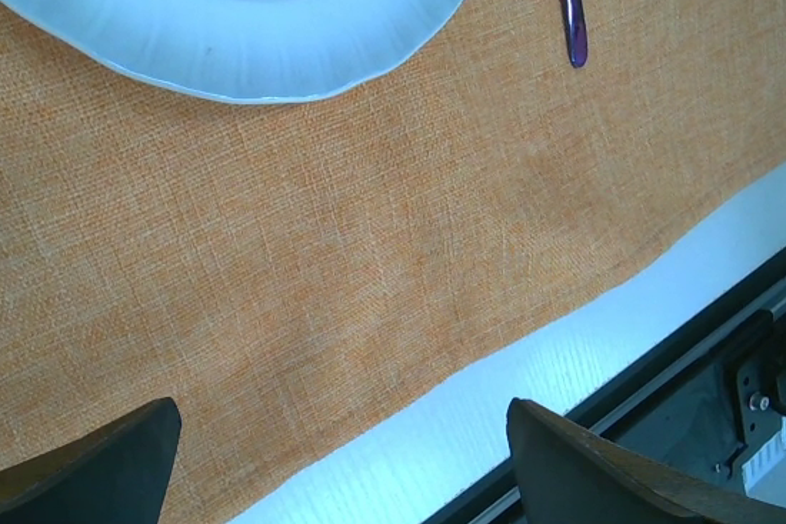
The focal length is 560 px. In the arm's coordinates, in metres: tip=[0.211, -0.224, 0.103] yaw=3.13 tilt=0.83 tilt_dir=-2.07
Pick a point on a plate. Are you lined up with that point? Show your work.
Plate: at (230, 49)
Spot straight below the gripper: (244, 356)
Error right in the image ≈ -0.012 m
Error up in the image ≈ 0.103 m
Image right, in the arm's axes = (cos(yaw), sin(yaw)) = (cos(3.13), sin(3.13)) = (-1.000, 0.012)
Image up, in the arm's axes = (-sin(yaw), cos(yaw)) = (-0.012, -1.000)
Move = error right × image right + error up × image up = -0.012 × (-1.000, 0.012) + 0.103 × (-0.012, -1.000) = (0.011, -0.103) m
New position = tip + move = (0.211, -0.224) + (0.011, -0.103) = (0.222, -0.327) m
Length of the move = √(0.011² + (-0.103)²) = 0.104 m
Lined up (within 0.02 m)? 0.104 ≥ 0.02, so no
